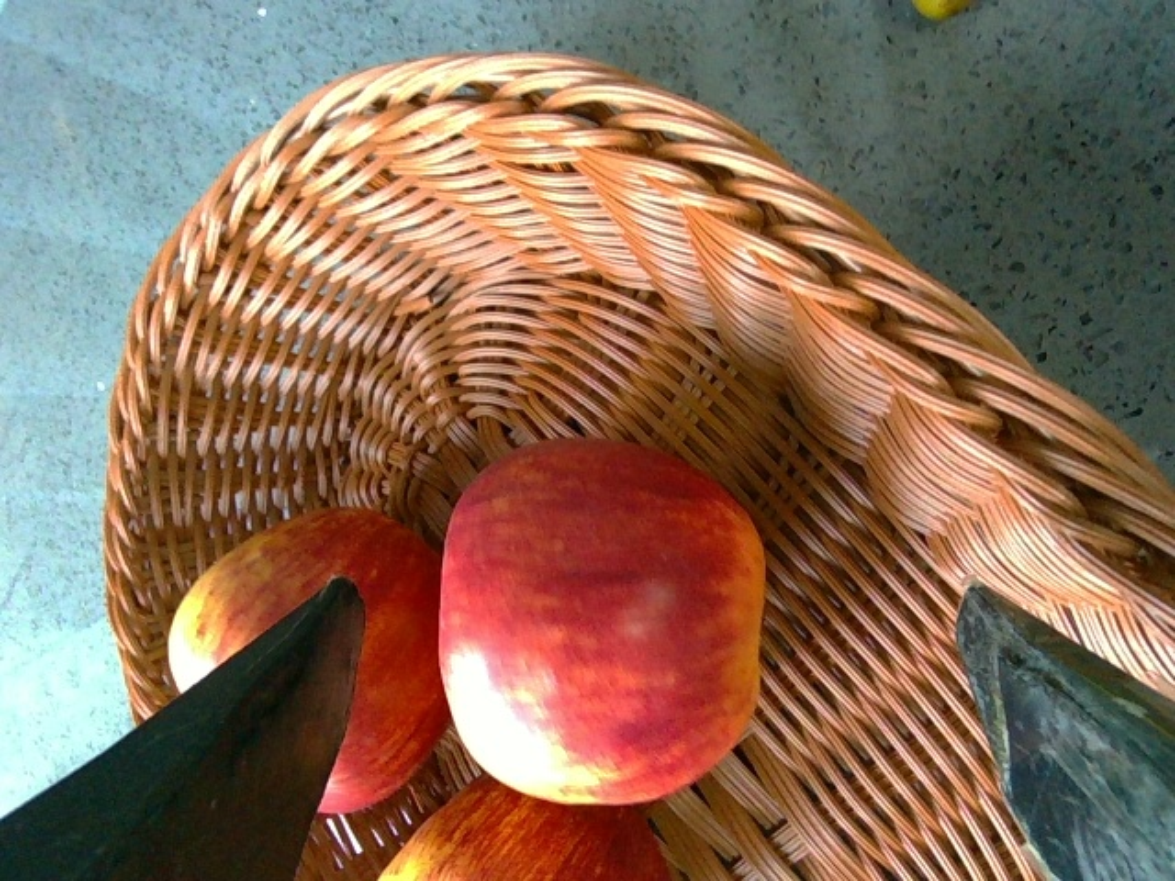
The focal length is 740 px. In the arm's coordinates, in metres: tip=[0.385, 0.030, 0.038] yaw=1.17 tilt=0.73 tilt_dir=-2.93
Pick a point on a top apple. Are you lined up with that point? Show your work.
Top apple: pixel (604, 615)
Where the gripper would land if lowered straight down: (726, 579)
Gap right in the picture ≈ -0.017 m
Gap up in the picture ≈ -0.006 m
Picture right, in the arm's axes = (cos(yaw), sin(yaw)) = (cos(1.17), sin(1.17)) = (0.390, 0.921)
Picture up, in the arm's axes = (-sin(yaw), cos(yaw)) = (-0.921, 0.390)
Move = gap right × picture right + gap up × picture up = -0.017 × (0.390, 0.921) + (-0.006) × (-0.921, 0.390) = (-0.001, -0.018) m
New position = tip + move = (0.385, 0.030) + (-0.001, -0.018) = (0.384, 0.012) m
Distance to move = √((-0.001)² + (-0.018)²) = 0.018 m
Lined up (within 0.02 m)? 0.018 < 0.02, so yes
